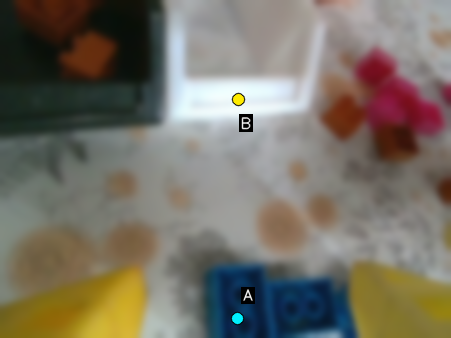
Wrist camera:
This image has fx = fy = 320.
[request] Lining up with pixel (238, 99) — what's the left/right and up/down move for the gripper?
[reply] 0.4 cm to the left; 1.5 cm up.
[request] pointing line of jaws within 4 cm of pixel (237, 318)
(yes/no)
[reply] No.
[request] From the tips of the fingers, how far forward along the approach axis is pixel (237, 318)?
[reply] Around 5.1 cm.
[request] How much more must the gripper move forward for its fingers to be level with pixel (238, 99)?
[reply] Around 15.3 cm.
